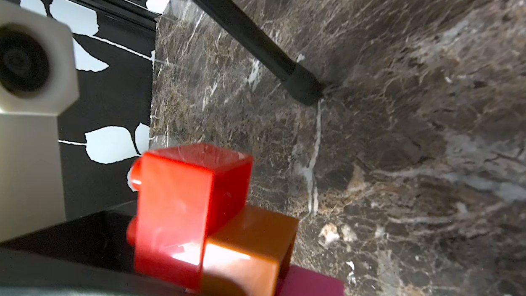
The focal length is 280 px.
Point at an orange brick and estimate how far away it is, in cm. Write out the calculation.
Location: (247, 251)
Opposite edges: (202, 273), (273, 294)
Span in the image = sqrt((273 - 202)**2 + (294 - 273)**2) = 74 px
Real span ~ 1.9 cm
Distance = focal length * real span / span in the image = 280 * 1.9 / 74 = 7.2 cm
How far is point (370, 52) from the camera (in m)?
0.160
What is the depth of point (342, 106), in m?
0.173
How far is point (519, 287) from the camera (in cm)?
10.1
